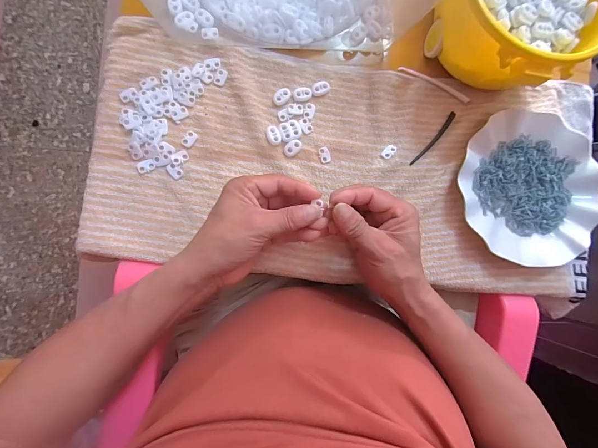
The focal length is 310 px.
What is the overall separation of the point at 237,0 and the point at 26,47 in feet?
2.68

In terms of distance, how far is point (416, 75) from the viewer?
0.37 metres

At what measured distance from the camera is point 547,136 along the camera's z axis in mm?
371

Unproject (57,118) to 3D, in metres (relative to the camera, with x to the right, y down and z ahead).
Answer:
(-0.626, -0.274, 0.801)

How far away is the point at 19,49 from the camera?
0.80 metres

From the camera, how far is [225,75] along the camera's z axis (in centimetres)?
34.7

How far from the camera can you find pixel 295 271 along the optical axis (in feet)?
1.16

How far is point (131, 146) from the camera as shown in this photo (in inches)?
13.06

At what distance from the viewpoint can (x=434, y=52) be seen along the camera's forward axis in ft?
1.17

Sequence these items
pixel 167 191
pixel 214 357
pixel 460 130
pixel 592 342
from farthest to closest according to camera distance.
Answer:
pixel 592 342 → pixel 460 130 → pixel 167 191 → pixel 214 357

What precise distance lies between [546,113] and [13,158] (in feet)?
3.64

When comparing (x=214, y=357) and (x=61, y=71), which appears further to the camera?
(x=61, y=71)

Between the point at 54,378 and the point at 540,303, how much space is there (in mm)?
565

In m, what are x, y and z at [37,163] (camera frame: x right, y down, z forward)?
(-0.664, -0.155, 0.790)

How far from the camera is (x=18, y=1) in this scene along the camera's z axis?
2.642 feet

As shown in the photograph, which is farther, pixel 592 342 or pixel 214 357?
pixel 592 342

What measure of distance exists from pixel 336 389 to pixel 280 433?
0.176ft

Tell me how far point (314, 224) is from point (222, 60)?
216 mm

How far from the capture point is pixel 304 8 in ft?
1.11

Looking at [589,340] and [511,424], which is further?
[589,340]

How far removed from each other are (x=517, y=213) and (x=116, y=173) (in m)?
0.47

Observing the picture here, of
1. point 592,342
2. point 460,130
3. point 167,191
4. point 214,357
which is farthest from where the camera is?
point 592,342

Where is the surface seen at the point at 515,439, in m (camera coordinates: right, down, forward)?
(0.211, 0.209, 0.306)
